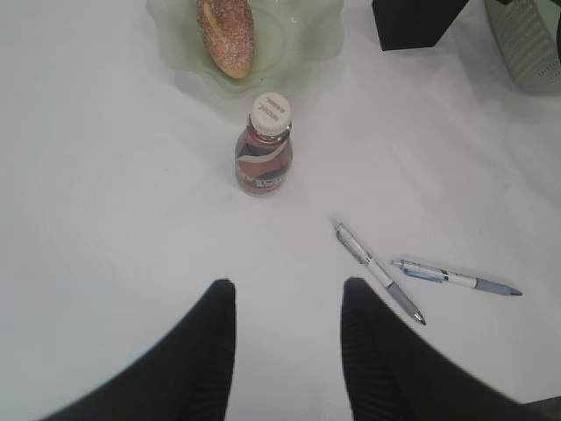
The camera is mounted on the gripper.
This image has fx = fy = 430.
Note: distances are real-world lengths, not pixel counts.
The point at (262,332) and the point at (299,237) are 4.2 inches apart.
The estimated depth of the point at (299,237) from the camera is 18.8 inches.
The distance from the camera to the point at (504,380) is 18.1 inches.
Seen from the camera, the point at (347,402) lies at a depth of 17.3 inches.
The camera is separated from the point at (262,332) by 17.6 inches.
